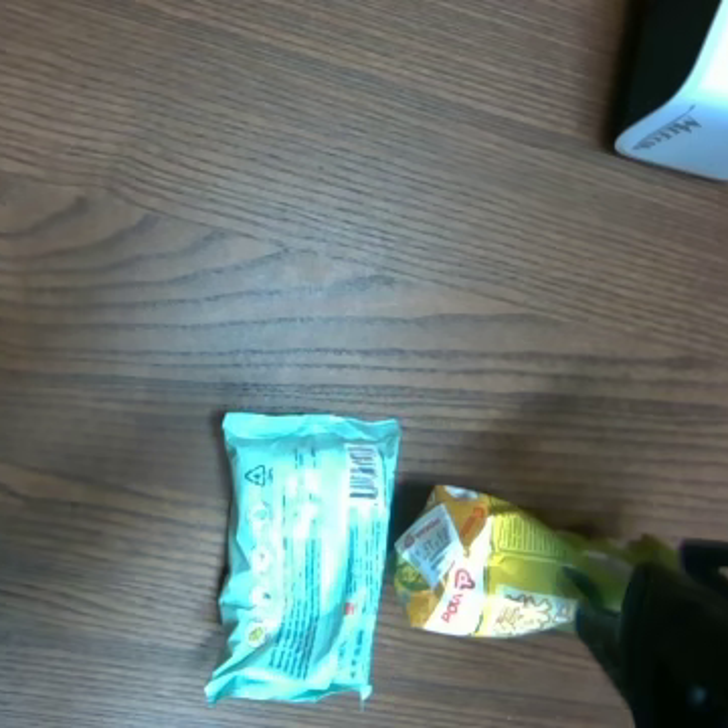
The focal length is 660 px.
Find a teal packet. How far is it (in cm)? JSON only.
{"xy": [312, 462], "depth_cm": 29.0}
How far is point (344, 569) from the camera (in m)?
0.29
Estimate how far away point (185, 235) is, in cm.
29.8
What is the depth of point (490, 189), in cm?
32.6
